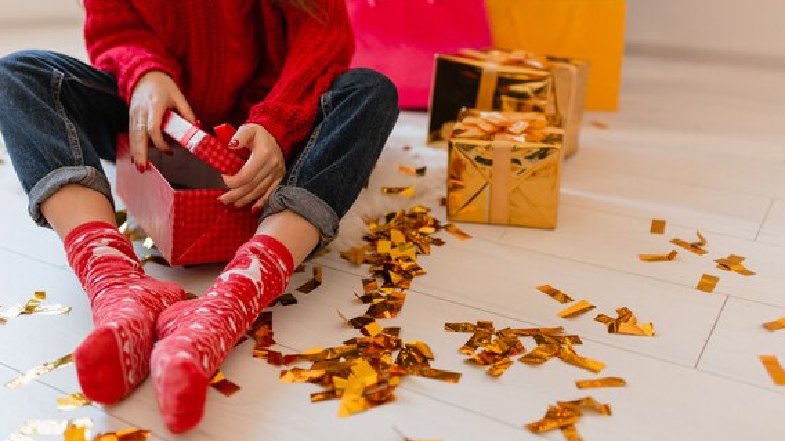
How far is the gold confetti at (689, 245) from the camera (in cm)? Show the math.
Endpoints: (672, 238), (707, 253)
Actual size ≈ 5.2 cm
Size in pixels = sqrt((707 - 672)^2 + (253 - 238)^2) = 38 px
Focal length ≈ 800 px
Distance from the camera = focal length * actual size / size in pixels = 800 * 5.2 / 38 = 109.5 cm
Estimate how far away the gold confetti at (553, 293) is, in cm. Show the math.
Endpoints: (540, 285), (570, 302)
Actual size ≈ 4.1 cm
Size in pixels = sqrt((570 - 540)^2 + (302 - 285)^2) = 34 px
Distance from the camera = focal length * actual size / size in pixels = 800 * 4.1 / 34 = 96.5 cm
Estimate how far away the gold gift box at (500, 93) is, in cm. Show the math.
Endpoints: (431, 94), (583, 108)
Actual size ≈ 26.8 cm
Size in pixels = sqrt((583 - 431)^2 + (108 - 94)^2) = 153 px
Distance from the camera = focal length * actual size / size in pixels = 800 * 26.8 / 153 = 140.1 cm
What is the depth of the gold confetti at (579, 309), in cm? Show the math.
Endpoints: (558, 315), (592, 303)
Actual size ≈ 4.1 cm
Size in pixels = sqrt((592 - 558)^2 + (315 - 303)^2) = 36 px
Distance from the camera = focal length * actual size / size in pixels = 800 * 4.1 / 36 = 91.1 cm
